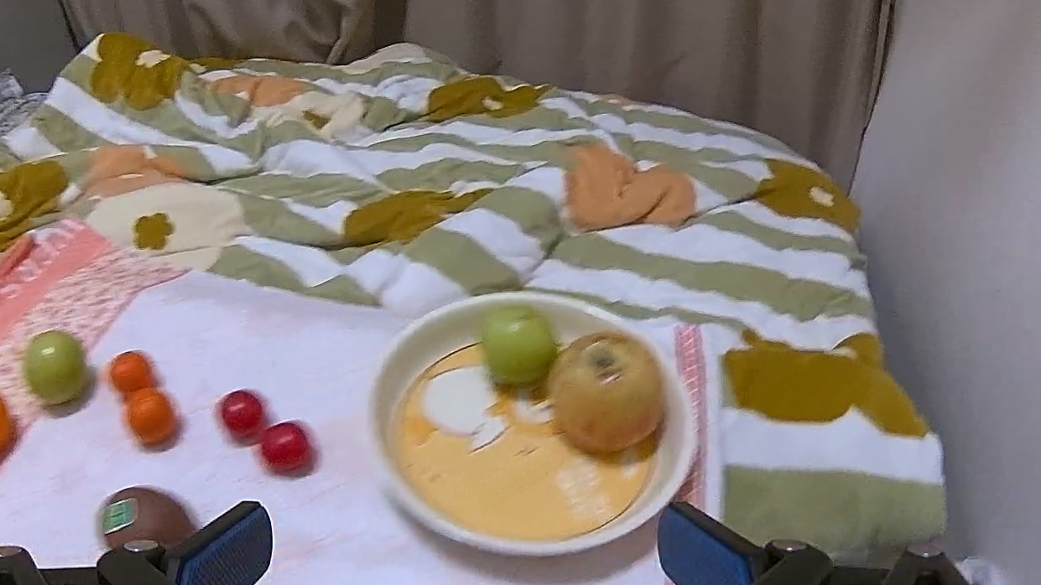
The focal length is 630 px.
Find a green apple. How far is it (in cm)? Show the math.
Position in the image: (518, 342)
Endpoints: (519, 306), (519, 385)
Size in pixels = 385 − 306 = 79 px
Physical size ≈ 5.0 cm
Distance from the camera = focal length × physical size ÷ size in pixels = 630 × 5.0 ÷ 79 = 39.9 cm
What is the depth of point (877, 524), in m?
0.461
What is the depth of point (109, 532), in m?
0.295
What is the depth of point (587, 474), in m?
0.365
